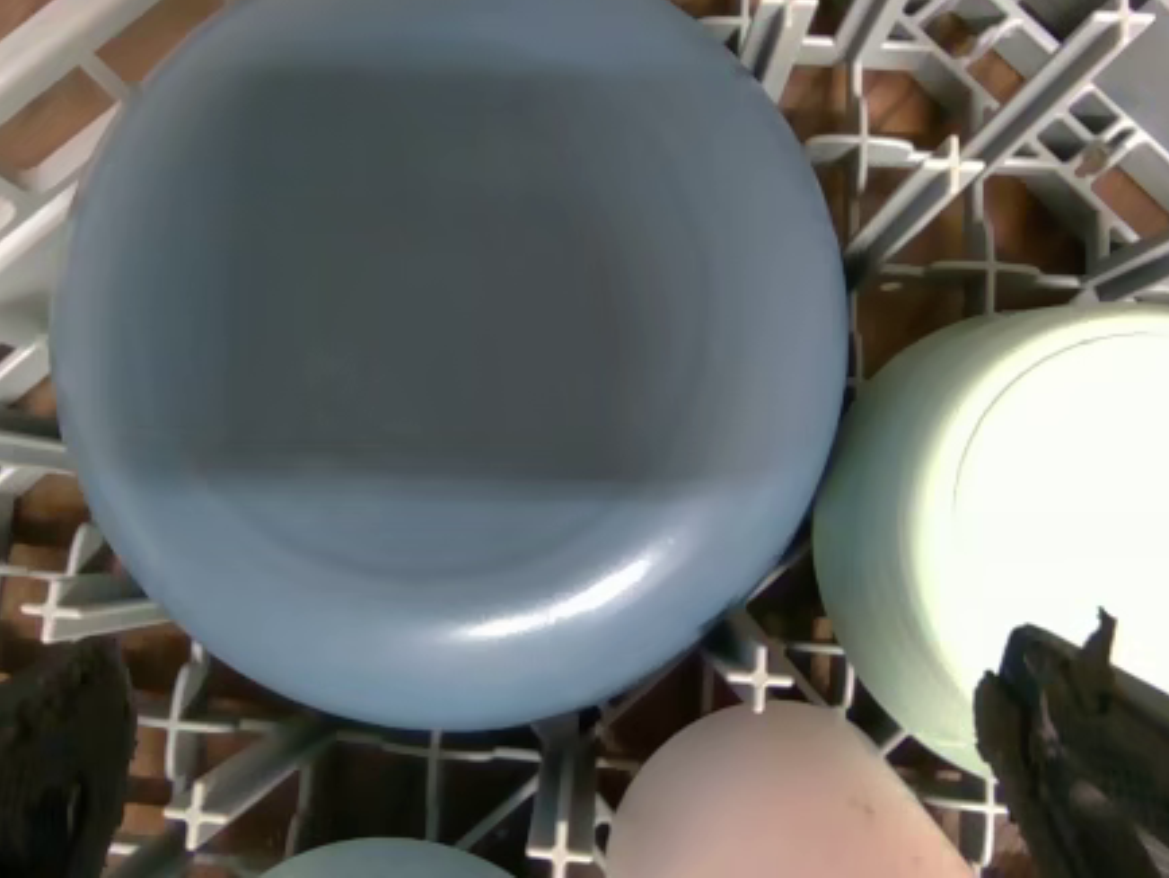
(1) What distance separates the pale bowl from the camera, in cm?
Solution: Maybe 17.3 centimeters.
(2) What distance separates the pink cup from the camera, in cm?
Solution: Maybe 17.7 centimeters.
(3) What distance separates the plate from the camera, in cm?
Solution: Maybe 18.0 centimeters.
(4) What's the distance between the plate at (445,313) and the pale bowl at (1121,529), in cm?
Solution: Best guess: 14.2 centimeters.
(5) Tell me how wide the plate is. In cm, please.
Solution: Around 17.3 centimeters, I'd say.
